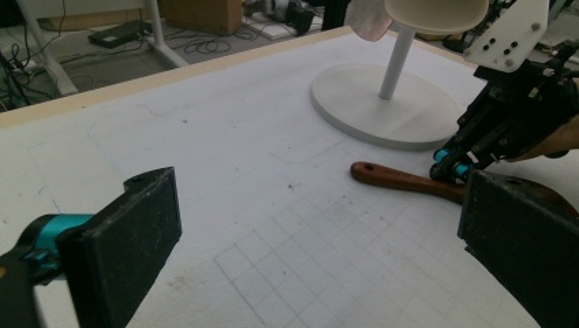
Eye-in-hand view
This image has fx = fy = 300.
the spoon at (411,182) depth (from camera) (cm): 29.2
the spot at pixel (103,120) depth value (cm): 33.5
which nearer the spot at pixel (404,198) or the spot at pixel (485,274): spot at pixel (485,274)
distance between the spot at pixel (49,107) and the spoon at (411,182) (cm): 41.4
nearer item, the spot at pixel (247,123) vs the spot at pixel (411,181): spot at pixel (411,181)
the spot at pixel (49,107) depth estimate (cm): 34.4
